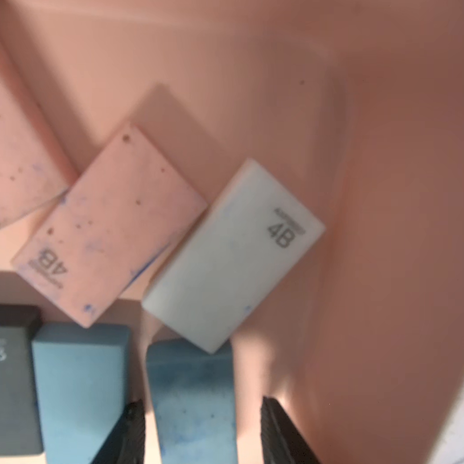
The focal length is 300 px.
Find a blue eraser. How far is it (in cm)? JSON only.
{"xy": [191, 417], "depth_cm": 9.1}
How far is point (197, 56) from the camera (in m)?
0.068
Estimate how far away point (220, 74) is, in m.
0.070
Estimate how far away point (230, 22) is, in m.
0.066
